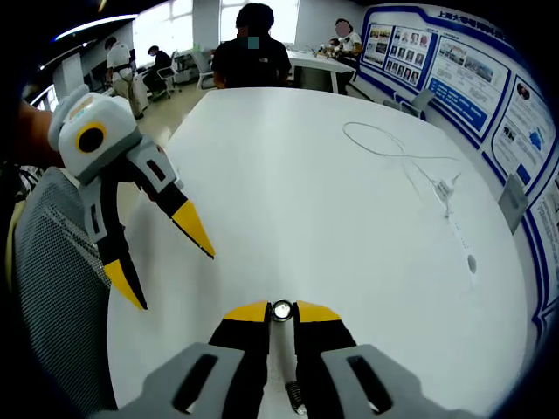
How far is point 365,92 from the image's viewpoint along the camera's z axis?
2.873m

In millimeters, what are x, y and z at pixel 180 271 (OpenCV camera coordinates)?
(-116, 62, 179)

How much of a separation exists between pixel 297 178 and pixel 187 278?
204 millimetres

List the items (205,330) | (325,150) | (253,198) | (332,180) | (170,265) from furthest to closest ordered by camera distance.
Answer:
1. (325,150)
2. (332,180)
3. (253,198)
4. (170,265)
5. (205,330)

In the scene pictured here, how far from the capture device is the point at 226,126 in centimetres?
35.8

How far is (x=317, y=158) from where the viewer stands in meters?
0.309

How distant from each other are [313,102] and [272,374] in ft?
2.040

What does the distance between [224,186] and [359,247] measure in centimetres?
20.1

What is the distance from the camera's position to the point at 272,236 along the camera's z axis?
21.5cm

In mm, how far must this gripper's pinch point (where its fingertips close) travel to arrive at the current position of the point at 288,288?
57

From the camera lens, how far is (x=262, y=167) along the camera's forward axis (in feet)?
0.933

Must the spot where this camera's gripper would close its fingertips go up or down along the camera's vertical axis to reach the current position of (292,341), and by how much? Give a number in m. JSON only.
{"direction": "down", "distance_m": 0.060}

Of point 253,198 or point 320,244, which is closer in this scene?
point 320,244

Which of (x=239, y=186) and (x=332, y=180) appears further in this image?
(x=332, y=180)

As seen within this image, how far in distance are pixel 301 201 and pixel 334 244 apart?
0.244ft

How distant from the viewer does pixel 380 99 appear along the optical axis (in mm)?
2486

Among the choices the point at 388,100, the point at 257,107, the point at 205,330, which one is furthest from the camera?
the point at 388,100

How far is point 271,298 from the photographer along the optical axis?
0.174 m

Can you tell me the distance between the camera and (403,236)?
23.0 cm

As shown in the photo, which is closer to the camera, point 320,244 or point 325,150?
point 320,244

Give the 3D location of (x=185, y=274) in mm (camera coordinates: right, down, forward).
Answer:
(-108, 65, 177)

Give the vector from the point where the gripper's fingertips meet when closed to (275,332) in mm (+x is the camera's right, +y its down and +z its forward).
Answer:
(-11, 51, 28)

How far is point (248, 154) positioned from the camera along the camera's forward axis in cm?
30.2

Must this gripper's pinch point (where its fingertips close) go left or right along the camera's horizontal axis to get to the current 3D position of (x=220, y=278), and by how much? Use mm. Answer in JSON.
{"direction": "left", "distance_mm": 70}

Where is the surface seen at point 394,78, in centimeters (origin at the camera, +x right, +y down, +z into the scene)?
(184.2, -228.4, 197.8)

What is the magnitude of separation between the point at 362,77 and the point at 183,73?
3.933 m

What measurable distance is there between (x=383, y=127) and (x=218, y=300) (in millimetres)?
571
